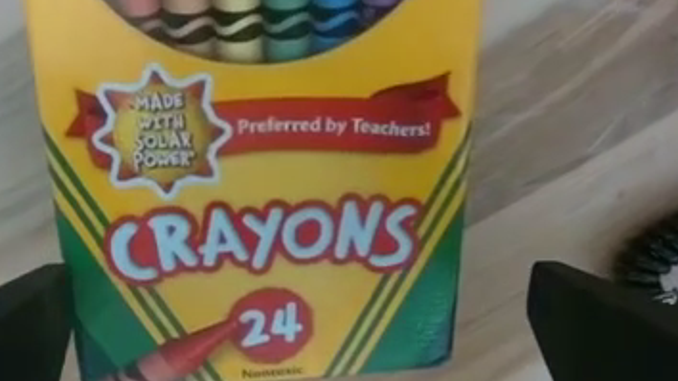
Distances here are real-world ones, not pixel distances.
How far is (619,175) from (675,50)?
2.9cm

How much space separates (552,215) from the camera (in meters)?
0.15

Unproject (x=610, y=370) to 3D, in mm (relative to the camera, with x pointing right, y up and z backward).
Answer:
(38, -25, -93)

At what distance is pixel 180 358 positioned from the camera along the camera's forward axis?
11.2cm

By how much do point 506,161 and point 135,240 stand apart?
0.08m

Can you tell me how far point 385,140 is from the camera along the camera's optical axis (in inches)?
4.15

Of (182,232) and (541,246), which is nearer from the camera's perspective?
(182,232)

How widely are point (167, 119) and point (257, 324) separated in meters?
0.04

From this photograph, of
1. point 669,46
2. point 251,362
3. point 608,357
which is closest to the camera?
point 608,357

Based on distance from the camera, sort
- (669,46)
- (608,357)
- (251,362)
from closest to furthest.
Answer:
(608,357) → (251,362) → (669,46)

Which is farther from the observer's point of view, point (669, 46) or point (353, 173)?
point (669, 46)

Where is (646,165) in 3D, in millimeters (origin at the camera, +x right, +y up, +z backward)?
(69, 6, -152)

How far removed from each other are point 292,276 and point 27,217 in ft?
0.20

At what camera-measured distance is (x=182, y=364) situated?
0.11 meters

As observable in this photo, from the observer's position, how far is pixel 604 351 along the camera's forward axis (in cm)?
9.4

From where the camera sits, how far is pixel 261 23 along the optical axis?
0.09m

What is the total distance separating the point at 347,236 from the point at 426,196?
1.5 centimetres

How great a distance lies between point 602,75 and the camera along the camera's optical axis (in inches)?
5.58

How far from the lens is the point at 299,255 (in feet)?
0.36

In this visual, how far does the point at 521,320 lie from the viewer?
0.16 meters

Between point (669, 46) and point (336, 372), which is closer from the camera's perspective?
point (336, 372)

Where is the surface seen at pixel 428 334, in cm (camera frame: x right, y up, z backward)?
(1.6, -2.7, -12.2)
